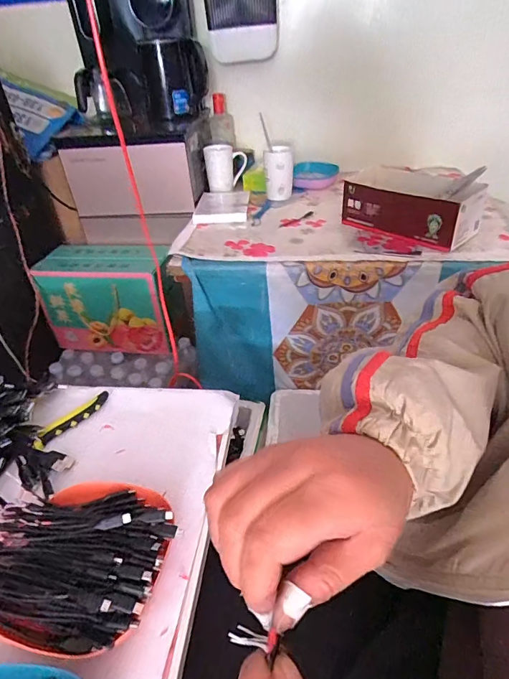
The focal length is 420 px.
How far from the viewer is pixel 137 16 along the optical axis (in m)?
0.941

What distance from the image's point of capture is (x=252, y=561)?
0.182 meters

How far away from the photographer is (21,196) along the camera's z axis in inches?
38.72

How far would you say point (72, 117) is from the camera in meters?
1.090

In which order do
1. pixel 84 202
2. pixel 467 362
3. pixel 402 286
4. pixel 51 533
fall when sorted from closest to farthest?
pixel 467 362 < pixel 51 533 < pixel 402 286 < pixel 84 202

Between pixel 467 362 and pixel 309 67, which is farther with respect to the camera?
pixel 309 67

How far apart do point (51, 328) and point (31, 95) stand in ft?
1.961

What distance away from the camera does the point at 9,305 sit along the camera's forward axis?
3.273 feet

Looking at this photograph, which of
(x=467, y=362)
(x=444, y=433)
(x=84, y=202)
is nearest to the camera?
(x=444, y=433)

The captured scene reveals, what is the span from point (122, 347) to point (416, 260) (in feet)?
2.385

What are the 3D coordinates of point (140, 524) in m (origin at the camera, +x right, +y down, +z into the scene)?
(-0.099, 0.161, 0.364)

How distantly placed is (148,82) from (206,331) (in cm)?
62.4

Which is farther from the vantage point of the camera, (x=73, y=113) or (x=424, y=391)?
(x=73, y=113)

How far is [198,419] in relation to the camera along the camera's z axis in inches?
19.76

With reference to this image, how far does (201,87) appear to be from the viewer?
1028 mm

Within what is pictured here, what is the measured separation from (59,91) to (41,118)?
0.132m

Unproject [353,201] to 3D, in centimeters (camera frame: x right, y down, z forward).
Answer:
(20.5, -28.7, 86.5)

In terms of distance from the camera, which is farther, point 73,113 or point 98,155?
point 73,113

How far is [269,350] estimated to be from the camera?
2.959 ft

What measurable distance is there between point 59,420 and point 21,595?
0.723ft

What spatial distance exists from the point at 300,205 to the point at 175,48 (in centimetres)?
44.3

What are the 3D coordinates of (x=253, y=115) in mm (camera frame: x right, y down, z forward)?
(-3, -601, 1116)

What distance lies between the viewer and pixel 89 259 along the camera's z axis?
1.022 m
